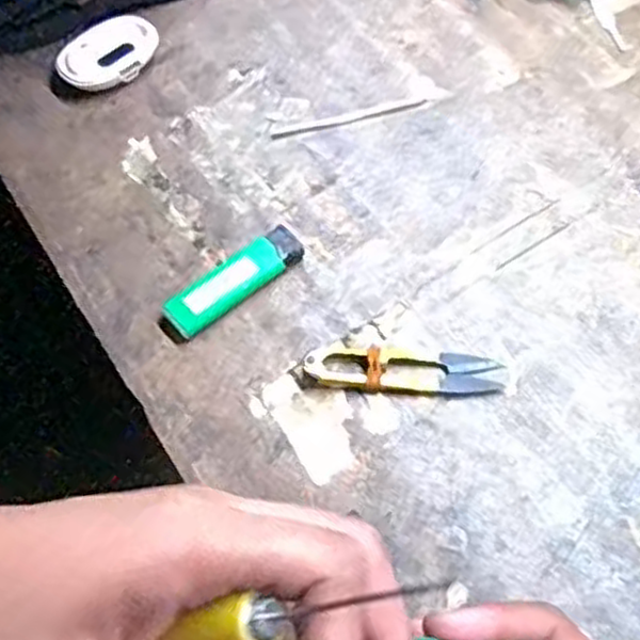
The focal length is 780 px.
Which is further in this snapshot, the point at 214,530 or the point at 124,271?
the point at 124,271

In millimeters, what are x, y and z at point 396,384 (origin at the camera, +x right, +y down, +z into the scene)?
(39, 33, 393)

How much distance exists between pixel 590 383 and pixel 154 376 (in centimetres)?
22.5

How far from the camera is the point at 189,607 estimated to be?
198 mm

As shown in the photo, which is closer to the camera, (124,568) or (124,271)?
(124,568)

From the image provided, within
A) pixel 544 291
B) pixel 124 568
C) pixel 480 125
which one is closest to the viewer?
pixel 124 568

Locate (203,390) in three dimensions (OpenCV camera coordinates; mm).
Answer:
(-58, 36, 399)

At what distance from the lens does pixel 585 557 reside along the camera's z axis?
1.158ft

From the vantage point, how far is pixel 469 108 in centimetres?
48.0

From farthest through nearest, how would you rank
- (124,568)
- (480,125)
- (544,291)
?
1. (480,125)
2. (544,291)
3. (124,568)

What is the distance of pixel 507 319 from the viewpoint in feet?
1.359

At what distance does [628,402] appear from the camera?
1.272 ft

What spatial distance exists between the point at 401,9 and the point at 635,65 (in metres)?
0.158

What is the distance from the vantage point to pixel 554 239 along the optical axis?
17.14 inches

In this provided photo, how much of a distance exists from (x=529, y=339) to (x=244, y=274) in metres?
0.156

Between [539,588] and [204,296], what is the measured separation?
220 millimetres

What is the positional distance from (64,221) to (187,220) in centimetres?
6.8

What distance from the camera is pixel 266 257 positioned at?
1.391 feet

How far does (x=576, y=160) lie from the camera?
459mm

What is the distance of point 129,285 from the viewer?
43.0 centimetres

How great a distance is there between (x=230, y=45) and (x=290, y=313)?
0.197 meters

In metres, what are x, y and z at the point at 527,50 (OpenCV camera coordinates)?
(0.136, -0.176, 0.502)

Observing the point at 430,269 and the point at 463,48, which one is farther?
the point at 463,48
